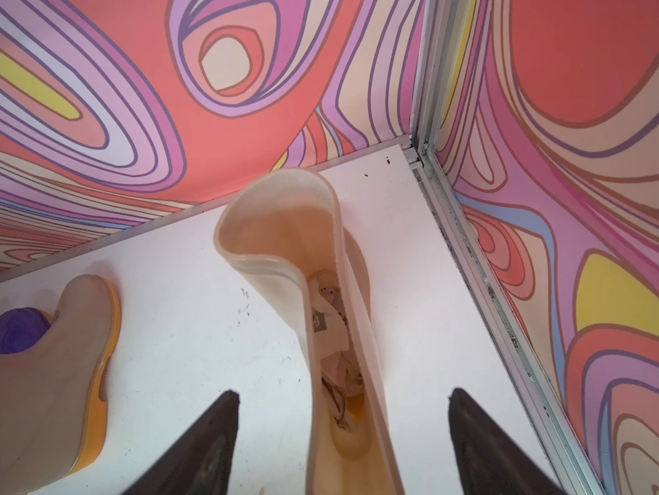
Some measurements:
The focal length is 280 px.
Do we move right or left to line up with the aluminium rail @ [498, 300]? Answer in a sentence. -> Horizontally, the aluminium rail @ [498, 300] is offset from the gripper to the right.
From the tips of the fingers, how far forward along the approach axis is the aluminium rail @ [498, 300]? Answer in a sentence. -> The forward offset of the aluminium rail @ [498, 300] from the gripper's fingertips along the gripper's pointing direction is 10.6 inches.
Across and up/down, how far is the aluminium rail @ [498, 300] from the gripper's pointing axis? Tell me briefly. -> It's 8.7 inches to the right and 6.2 inches down.
